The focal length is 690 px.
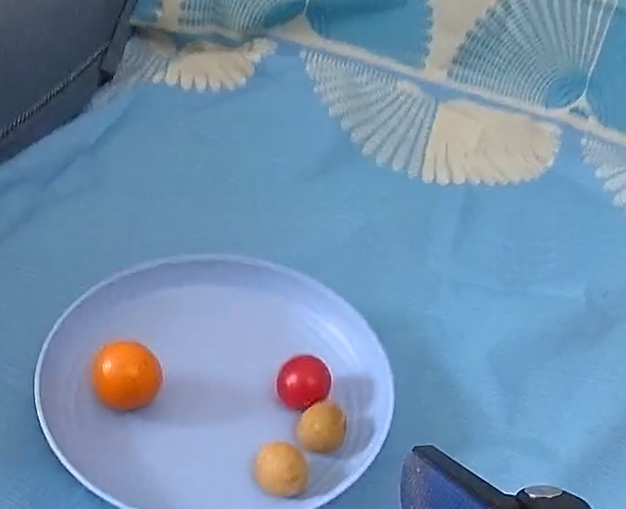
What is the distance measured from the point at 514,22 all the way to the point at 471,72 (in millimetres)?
68

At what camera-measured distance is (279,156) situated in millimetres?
563

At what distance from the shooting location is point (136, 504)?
31.0cm

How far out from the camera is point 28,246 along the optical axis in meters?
0.45

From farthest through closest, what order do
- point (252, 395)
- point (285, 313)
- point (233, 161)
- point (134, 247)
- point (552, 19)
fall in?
point (552, 19) > point (233, 161) > point (134, 247) > point (285, 313) > point (252, 395)

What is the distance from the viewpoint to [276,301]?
0.43 m

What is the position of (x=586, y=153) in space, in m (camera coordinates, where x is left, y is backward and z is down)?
(-0.265, -0.631, -0.097)

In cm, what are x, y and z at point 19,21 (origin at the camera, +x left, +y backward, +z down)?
(23.4, -51.4, -19.5)

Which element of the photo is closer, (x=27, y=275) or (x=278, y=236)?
(x=27, y=275)

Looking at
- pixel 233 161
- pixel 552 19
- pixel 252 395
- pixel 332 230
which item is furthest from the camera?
pixel 552 19

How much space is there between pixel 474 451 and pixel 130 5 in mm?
552

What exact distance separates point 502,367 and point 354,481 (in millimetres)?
146

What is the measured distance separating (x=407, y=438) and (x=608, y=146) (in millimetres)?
415

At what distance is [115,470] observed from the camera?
0.33 metres

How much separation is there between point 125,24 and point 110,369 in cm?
45.7

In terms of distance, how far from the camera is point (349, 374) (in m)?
0.39

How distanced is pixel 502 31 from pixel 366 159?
0.691ft

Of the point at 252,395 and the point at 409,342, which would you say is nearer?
the point at 252,395

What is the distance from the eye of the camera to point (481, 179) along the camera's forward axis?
22.89 inches

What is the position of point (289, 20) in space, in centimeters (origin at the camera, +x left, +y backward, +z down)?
(1.8, -66.3, -23.0)

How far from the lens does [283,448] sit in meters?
0.33

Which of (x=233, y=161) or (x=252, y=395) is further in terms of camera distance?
(x=233, y=161)

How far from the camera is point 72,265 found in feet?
1.46
